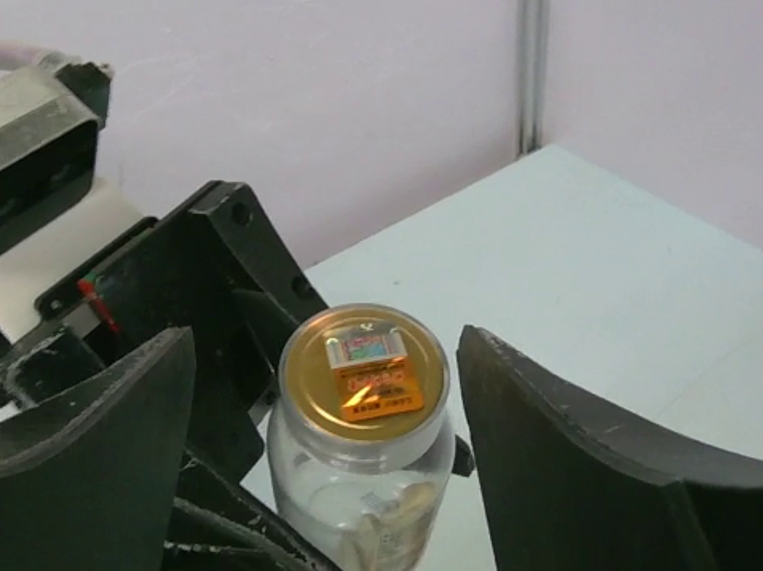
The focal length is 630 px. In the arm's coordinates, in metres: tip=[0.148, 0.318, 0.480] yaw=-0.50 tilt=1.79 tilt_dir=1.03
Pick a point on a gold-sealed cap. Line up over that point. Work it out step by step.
Gold-sealed cap: at (363, 370)
Going straight down, the gripper lands at: (326, 347)
Error right in the image ≈ 0.008 m
Error up in the image ≈ -0.006 m
Image right, in the arm's axes = (cos(yaw), sin(yaw)) = (cos(-0.50), sin(-0.50)) = (0.878, -0.479)
Image up, in the arm's axes = (-sin(yaw), cos(yaw)) = (0.479, 0.878)
Move = error right * image right + error up * image up = 0.008 * (0.878, -0.479) + (-0.006) * (0.479, 0.878) = (0.004, -0.009) m
Goal = tip + move = (0.148, 0.318) + (0.004, -0.009) = (0.152, 0.309) m
Length of the move = sqrt(0.004^2 + (-0.009)^2) = 0.010 m
Lined up before moving (within 0.02 m)? 0.010 < 0.02, so yes
